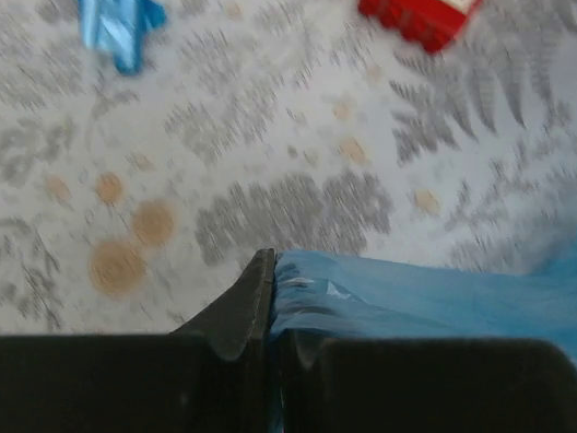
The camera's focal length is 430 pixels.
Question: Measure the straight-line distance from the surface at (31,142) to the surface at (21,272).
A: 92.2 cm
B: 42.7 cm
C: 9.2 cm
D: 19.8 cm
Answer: C

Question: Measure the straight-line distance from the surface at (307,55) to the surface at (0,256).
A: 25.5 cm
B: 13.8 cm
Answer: A

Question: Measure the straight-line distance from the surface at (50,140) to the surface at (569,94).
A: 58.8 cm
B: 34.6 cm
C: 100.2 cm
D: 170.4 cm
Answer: B

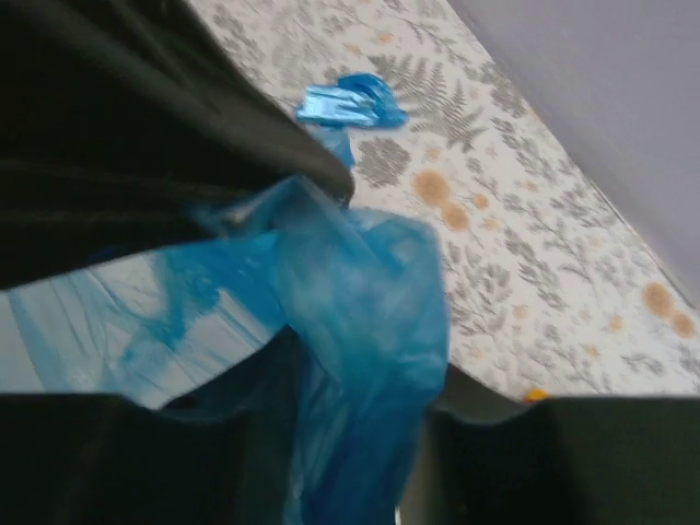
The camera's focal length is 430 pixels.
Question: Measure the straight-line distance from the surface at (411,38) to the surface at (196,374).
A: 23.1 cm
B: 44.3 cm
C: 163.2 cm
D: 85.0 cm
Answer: B

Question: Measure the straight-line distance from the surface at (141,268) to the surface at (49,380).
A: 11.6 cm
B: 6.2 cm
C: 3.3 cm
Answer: A

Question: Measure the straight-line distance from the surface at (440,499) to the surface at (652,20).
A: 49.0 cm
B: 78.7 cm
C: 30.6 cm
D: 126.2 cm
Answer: A

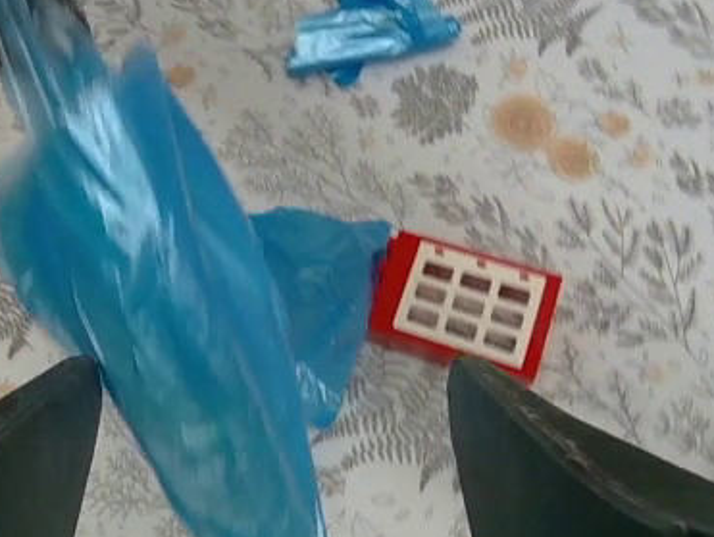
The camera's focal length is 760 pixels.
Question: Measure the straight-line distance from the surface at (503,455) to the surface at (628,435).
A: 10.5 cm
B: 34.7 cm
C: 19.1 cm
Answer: B

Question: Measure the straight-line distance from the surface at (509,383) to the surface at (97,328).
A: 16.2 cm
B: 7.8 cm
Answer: B

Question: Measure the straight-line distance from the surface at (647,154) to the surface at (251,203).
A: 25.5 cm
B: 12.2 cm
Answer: A

